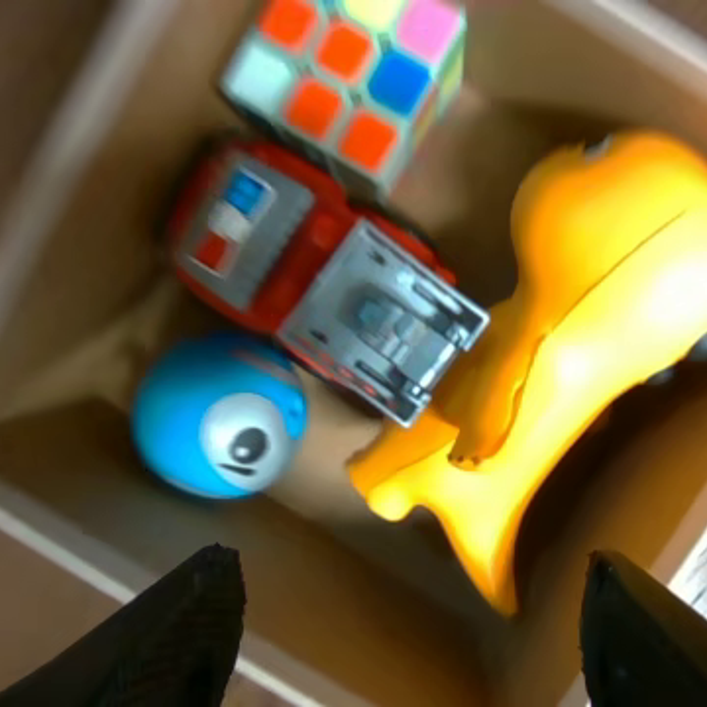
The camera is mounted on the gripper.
After a quarter turn clockwise of the image, which of the blue ball or the orange round toy lies closer to the right edge? the orange round toy
If the photo were flipped upside down, which of the orange round toy or the blue ball would end up nearer the bottom edge? the orange round toy
If the blue ball started tipping sideways toward the orange round toy, which side of the blue ball, right or left as the camera sees it, would need a brace? right
In the camera image, the blue ball is present on which side of the colour-tiled cube at [342, 75]: right or left? left
If the orange round toy tows the colour-tiled cube at [342, 75] behind it, which way is the pair heading in the image, right or left? right
